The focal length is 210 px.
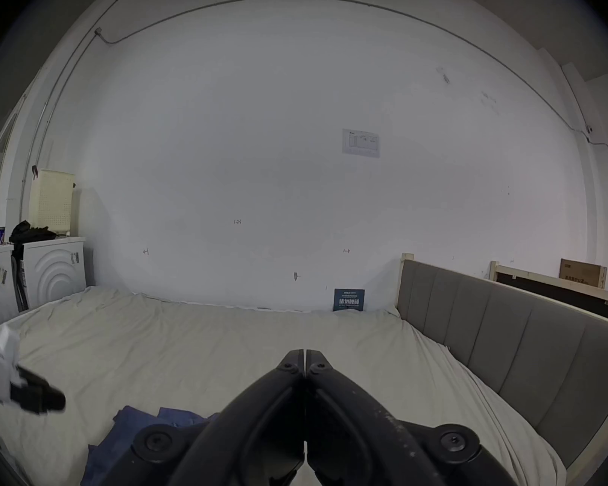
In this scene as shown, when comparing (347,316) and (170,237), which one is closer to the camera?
(347,316)

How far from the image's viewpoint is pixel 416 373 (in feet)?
1.613

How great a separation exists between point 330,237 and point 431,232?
64.1cm

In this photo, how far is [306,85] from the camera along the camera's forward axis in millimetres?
1112

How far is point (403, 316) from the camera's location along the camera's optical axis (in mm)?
952

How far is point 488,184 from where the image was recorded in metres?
1.154

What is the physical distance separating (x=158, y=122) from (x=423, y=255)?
1.935 meters

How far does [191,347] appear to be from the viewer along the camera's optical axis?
1.984ft

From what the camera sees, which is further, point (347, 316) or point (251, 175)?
point (251, 175)

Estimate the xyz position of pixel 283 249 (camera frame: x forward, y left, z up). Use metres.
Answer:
(1.153, 0.113, -0.033)

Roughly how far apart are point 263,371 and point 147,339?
1.498ft

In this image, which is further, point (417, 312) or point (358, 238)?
point (358, 238)

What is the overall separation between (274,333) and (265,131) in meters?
1.062

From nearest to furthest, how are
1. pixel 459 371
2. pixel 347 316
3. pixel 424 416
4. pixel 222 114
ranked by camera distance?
pixel 424 416, pixel 459 371, pixel 347 316, pixel 222 114

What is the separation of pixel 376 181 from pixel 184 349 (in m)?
1.218

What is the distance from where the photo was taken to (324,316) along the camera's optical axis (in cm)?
101.9

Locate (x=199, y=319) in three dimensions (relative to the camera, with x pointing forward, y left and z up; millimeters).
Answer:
(852, 474, -337)

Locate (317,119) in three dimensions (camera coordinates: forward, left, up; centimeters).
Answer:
(112.7, -7.6, 72.6)

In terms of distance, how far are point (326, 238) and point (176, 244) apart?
88.0cm

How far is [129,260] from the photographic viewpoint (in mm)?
1129

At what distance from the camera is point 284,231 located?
3.773ft

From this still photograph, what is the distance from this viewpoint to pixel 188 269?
1140mm

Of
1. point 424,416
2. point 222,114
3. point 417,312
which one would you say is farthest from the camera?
point 222,114
